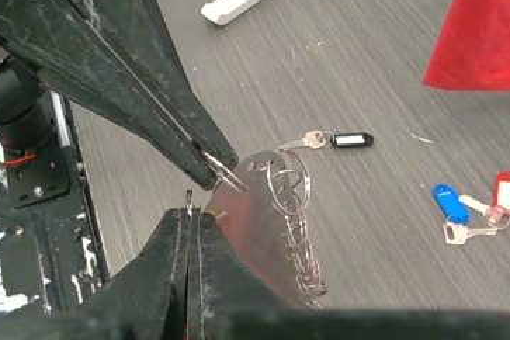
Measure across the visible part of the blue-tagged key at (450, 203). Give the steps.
Actual size ≈ 4.7 cm
Edges: (439, 184), (462, 224)
Apparent size = √((462 − 439)² + (224 − 184)²) = 46 px
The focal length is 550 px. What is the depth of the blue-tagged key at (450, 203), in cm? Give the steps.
Depth = focal length × actual size ÷ apparent size = 550 × 4.7 ÷ 46 = 56.2 cm
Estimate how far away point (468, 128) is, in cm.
61.6
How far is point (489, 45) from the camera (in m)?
0.45
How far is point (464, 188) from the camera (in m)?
0.57
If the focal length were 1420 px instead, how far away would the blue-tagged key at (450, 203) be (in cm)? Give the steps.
Depth = focal length × actual size ÷ apparent size = 1420 × 4.7 ÷ 46 = 145.1 cm
